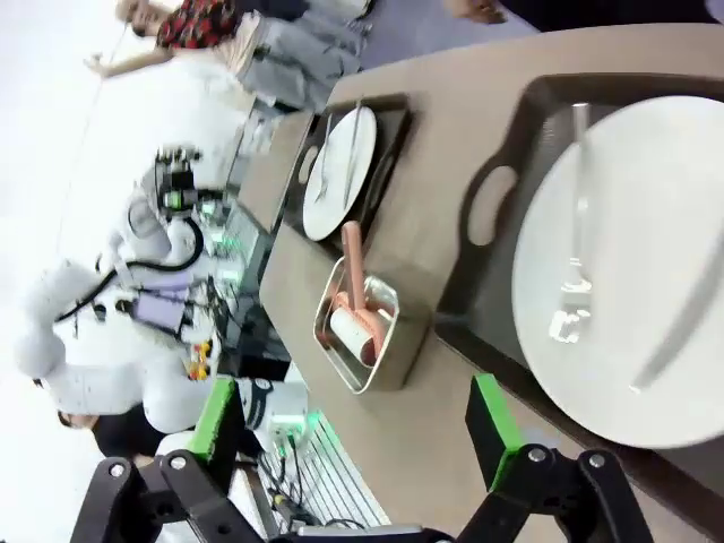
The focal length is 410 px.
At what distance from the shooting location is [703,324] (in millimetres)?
196

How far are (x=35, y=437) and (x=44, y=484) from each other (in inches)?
18.53

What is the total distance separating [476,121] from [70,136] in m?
5.214

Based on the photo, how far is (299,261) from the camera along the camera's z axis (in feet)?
2.821

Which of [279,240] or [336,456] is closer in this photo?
[336,456]

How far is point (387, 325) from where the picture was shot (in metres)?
0.467

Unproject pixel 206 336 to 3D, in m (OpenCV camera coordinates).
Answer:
(-0.887, 0.327, 2.183)

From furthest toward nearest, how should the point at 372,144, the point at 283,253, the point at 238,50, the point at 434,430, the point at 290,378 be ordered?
the point at 238,50, the point at 290,378, the point at 283,253, the point at 372,144, the point at 434,430

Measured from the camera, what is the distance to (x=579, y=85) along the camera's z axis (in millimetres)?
309

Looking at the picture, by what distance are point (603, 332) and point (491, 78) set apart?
0.351 meters

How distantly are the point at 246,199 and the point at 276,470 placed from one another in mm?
1846

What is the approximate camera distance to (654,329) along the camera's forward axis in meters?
0.228

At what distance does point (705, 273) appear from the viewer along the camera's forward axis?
201 mm

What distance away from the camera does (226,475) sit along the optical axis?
0.359 ft

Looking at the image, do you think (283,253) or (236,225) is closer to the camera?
(283,253)

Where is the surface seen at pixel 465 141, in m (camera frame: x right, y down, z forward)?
(0.126, -0.170, 0.479)

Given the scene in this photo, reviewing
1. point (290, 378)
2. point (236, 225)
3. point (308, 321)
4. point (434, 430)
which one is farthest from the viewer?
point (236, 225)

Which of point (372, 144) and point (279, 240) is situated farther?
point (279, 240)

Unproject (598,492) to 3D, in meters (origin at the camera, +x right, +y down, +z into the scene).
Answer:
(0.055, 0.050, 0.075)

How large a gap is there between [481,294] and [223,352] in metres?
1.877

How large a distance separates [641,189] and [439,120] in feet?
1.108

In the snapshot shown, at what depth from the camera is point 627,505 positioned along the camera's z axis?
2.71 inches

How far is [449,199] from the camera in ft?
1.577
